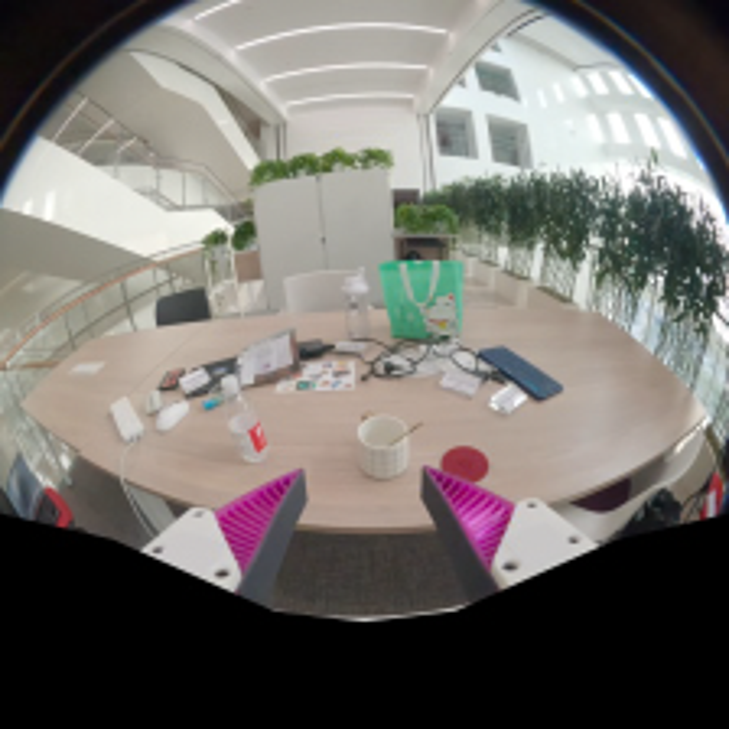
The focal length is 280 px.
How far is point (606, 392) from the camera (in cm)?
59.2
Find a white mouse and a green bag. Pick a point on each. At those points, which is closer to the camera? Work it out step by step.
White mouse: pixel (174, 414), depth ≈ 59.0 cm
Green bag: pixel (424, 301), depth ≈ 87.5 cm
Compare the depths: 59.0 < 87.5
Closer to the camera: white mouse
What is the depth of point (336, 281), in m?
1.306
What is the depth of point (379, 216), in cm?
280.1
